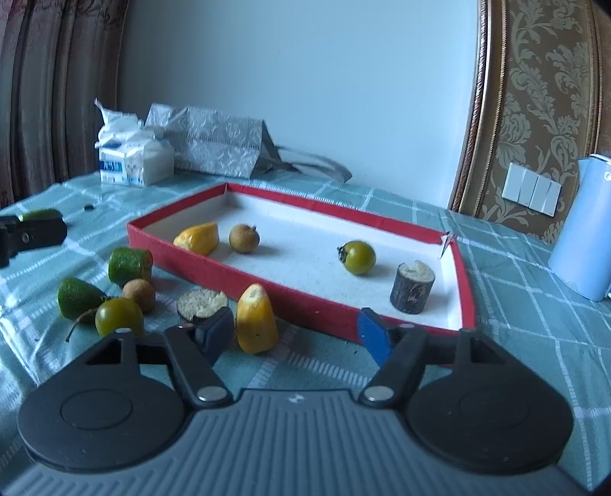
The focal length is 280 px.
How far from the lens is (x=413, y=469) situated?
0.034 m

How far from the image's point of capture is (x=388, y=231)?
1.127 feet

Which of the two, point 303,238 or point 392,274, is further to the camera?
point 303,238

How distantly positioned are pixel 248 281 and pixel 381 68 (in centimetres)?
69.1

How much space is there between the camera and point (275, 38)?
0.674 m

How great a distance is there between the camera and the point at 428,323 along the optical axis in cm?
21.9

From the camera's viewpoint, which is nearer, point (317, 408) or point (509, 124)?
point (317, 408)

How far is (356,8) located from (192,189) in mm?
655

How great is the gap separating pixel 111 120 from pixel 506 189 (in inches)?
34.25

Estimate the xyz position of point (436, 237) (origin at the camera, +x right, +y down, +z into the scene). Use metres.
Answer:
(0.177, -0.007, 0.324)

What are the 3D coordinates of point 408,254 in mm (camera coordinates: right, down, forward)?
(137, 14, 324)

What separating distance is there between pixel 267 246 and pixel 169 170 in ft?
1.067

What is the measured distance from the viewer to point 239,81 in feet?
2.496

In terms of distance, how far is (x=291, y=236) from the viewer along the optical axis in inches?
13.22

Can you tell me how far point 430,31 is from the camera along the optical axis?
52.4cm

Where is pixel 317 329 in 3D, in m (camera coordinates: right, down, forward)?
(0.016, 0.063, 0.200)

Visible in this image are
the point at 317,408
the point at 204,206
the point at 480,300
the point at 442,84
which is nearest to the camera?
the point at 317,408

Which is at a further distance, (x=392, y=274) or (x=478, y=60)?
(x=478, y=60)

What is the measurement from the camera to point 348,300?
9.53 inches

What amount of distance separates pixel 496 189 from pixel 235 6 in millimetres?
926

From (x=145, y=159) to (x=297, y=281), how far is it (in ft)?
1.187

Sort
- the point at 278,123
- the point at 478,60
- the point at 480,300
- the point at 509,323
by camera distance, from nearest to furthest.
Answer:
1. the point at 509,323
2. the point at 480,300
3. the point at 478,60
4. the point at 278,123

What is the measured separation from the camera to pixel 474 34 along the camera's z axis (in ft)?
1.436
